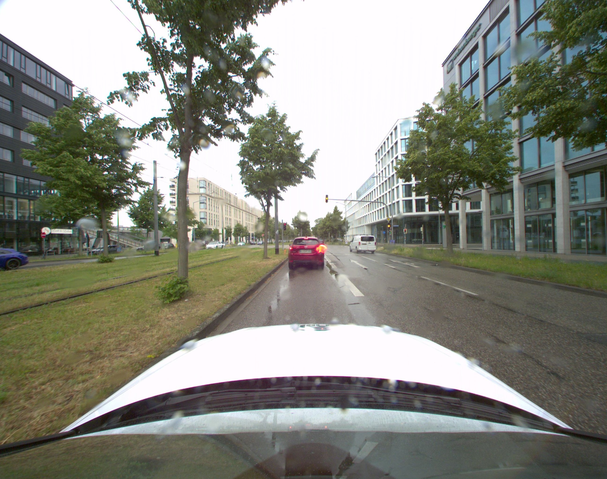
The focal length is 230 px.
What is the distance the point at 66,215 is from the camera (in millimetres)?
23536

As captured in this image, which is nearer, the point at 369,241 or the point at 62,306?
the point at 62,306

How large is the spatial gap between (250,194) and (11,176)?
3992 cm

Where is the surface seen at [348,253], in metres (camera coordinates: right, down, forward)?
(4.21, 1.54, 23.53)

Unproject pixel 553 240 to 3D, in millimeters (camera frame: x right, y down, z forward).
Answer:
(22466, 217, 20746)

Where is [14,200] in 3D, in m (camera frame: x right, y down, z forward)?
(-39.14, -5.01, 30.34)

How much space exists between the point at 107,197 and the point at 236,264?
11.1 meters

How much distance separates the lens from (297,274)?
32.9ft

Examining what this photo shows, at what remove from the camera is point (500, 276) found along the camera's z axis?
883cm

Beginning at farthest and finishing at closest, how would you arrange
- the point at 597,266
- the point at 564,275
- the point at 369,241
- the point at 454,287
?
the point at 369,241 > the point at 597,266 > the point at 564,275 > the point at 454,287

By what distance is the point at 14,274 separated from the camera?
10.8 m

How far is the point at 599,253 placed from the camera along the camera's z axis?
17.4 m

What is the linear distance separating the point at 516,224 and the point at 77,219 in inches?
1748

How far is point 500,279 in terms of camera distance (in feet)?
26.9

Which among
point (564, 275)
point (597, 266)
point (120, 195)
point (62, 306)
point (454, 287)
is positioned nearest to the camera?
point (62, 306)

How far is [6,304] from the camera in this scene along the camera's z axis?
533 cm

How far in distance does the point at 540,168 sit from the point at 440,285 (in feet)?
72.2

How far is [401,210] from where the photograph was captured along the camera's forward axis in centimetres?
5063

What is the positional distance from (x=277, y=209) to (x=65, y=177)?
1343 centimetres

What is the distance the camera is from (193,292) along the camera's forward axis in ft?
18.1

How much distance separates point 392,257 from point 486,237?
15.9m

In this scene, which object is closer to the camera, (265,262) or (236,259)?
(265,262)

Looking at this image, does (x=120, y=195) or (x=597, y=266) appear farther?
(x=120, y=195)
